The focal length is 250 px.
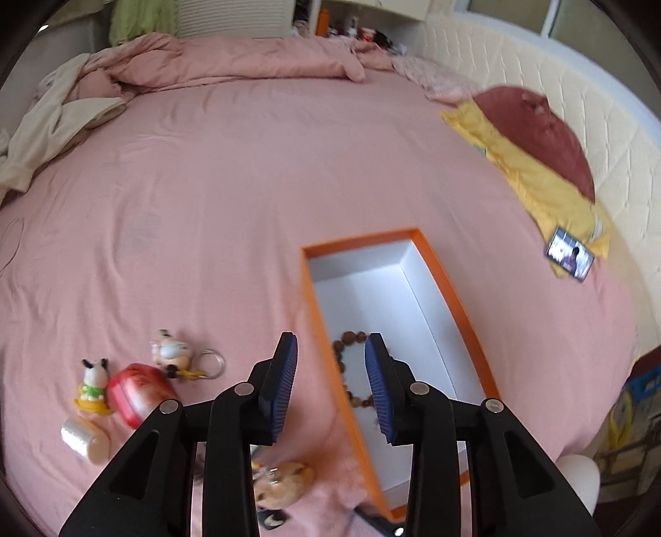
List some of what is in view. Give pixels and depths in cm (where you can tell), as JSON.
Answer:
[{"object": "dark red pillow", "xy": [537, 136]}, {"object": "wooden bead bracelet", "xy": [350, 364]}, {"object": "yellow cloth", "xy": [528, 181], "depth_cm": 45.0}, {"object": "phone", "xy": [569, 256]}, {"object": "orange box", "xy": [448, 284], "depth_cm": 23.0}, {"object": "crumpled duvet", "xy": [231, 62]}]

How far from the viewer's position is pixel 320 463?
0.184 metres

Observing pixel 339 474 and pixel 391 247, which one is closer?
pixel 339 474

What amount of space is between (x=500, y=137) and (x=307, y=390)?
0.742 metres

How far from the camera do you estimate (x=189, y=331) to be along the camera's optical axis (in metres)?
0.227

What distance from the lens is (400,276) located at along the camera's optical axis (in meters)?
0.298

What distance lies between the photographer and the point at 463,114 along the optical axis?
0.588 meters

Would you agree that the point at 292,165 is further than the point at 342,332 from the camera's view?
Yes

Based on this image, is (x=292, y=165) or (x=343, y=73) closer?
(x=292, y=165)

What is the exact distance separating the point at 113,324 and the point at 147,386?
0.389 ft

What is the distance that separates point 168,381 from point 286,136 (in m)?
0.450

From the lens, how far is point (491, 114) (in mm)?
486

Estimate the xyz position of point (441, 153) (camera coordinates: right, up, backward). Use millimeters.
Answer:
(265, 288, -498)

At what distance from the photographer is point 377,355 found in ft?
0.304

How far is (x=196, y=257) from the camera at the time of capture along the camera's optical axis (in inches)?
10.73

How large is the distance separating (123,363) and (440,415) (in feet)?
0.931

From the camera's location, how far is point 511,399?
22.9 centimetres

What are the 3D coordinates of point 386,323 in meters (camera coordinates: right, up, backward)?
(0.064, -0.050, -0.267)
